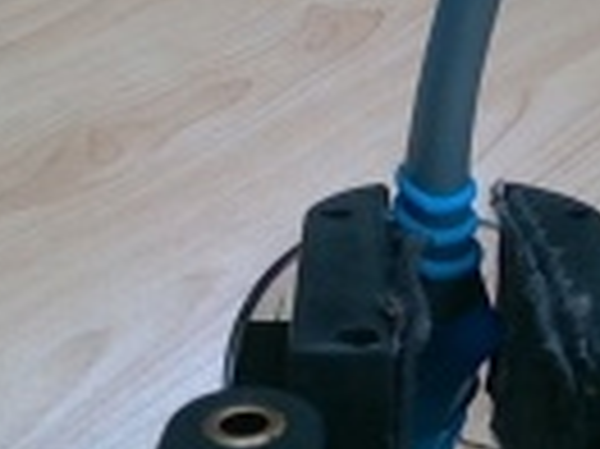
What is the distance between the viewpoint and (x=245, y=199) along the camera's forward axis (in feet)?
1.03

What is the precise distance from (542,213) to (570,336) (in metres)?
0.03

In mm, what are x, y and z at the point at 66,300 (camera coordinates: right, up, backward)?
(-65, -21, -282)

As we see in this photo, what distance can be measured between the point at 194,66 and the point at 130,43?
24mm

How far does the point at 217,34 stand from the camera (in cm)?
35.8

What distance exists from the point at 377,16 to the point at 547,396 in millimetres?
308

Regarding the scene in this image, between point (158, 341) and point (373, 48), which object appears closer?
point (158, 341)

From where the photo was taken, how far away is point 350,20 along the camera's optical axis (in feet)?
1.23

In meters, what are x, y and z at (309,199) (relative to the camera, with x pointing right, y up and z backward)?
(0.003, 0.008, -0.316)

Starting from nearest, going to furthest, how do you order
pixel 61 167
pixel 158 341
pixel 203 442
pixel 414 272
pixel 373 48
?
pixel 203 442 → pixel 414 272 → pixel 158 341 → pixel 61 167 → pixel 373 48

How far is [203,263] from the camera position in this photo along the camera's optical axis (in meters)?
0.30

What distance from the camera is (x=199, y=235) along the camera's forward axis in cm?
30.2

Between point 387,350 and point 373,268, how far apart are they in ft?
0.04

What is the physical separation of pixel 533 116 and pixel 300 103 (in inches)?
3.35

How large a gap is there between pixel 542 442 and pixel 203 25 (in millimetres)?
294

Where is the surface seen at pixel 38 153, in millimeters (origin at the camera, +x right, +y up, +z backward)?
(-80, 22, -312)

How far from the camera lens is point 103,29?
1.150 feet

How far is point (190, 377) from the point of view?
271 mm

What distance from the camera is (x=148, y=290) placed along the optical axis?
0.29m

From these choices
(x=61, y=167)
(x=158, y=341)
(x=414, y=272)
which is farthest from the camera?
(x=61, y=167)

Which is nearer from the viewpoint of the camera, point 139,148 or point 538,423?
point 538,423

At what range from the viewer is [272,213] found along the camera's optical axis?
312mm

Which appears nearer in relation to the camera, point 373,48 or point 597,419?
point 597,419
